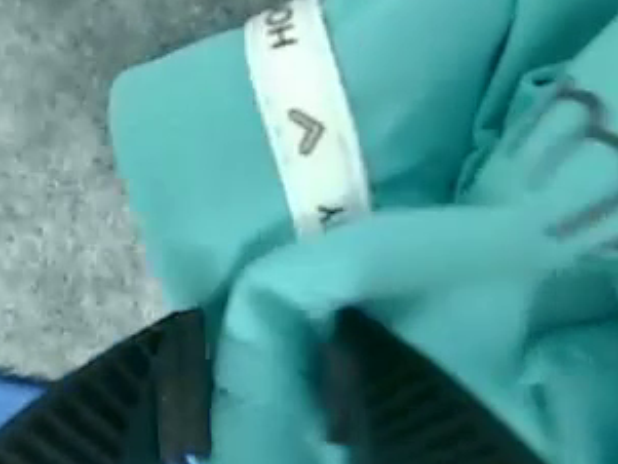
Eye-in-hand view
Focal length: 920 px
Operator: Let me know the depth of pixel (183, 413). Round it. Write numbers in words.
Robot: Twelve centimetres
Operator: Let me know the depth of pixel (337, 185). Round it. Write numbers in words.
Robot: Twelve centimetres
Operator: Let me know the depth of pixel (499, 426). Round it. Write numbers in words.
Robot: Ten centimetres
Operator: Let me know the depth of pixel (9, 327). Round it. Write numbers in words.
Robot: Fifteen centimetres
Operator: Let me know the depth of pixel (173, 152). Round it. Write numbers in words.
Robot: Twelve centimetres
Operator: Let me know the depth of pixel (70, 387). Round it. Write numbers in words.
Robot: Eleven centimetres
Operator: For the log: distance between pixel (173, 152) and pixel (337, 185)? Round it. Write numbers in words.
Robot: Two centimetres
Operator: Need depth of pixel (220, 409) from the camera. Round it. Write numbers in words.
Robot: Thirteen centimetres
